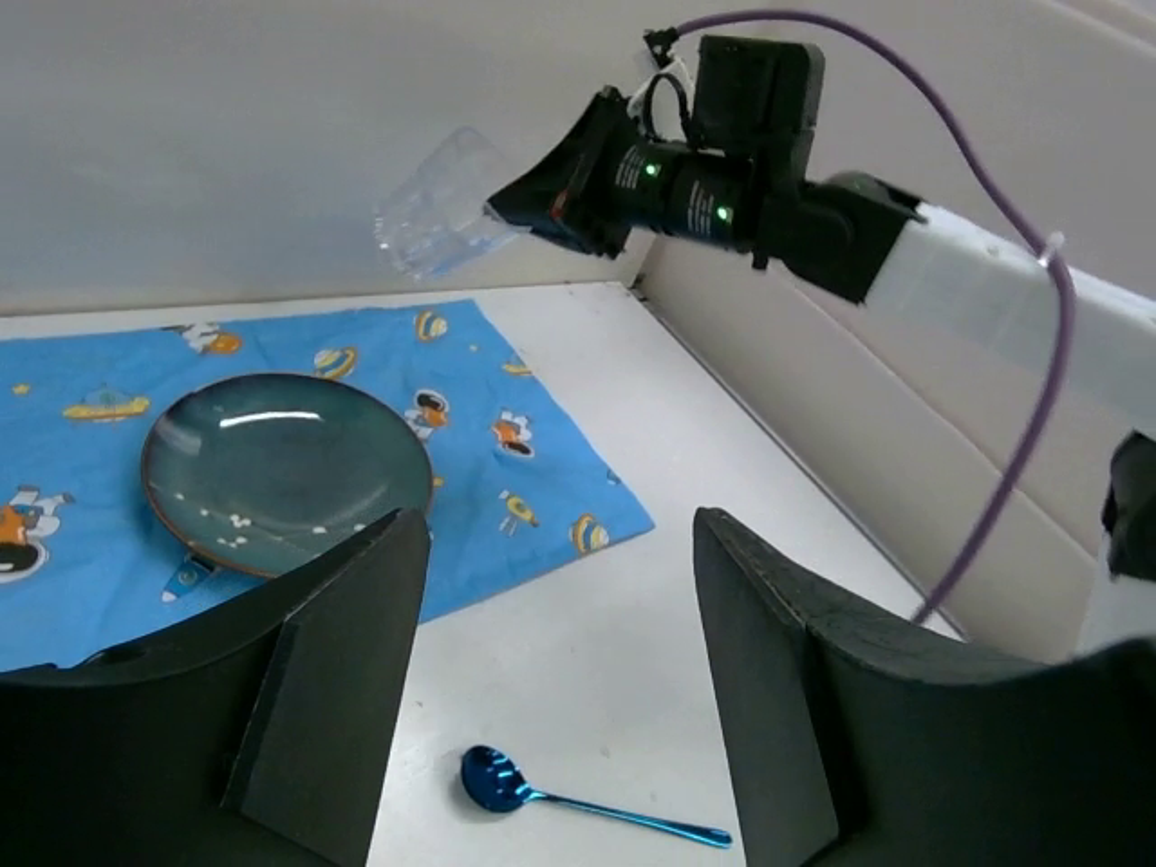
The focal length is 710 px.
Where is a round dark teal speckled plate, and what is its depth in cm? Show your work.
Position in the image: (266, 468)
Edge pixels: (159, 518), (392, 413)
Size in the image = √((392 − 159)² + (518 − 413)²) = 256 px
Actual size ≈ 20.8 cm
Depth = focal length × actual size ÷ size in the image = 710 × 20.8 ÷ 256 = 57.7 cm
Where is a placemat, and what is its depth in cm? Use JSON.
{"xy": [528, 501], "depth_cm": 66.2}
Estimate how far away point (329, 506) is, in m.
0.562
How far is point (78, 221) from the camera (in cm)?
55.9
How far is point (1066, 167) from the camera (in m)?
0.684
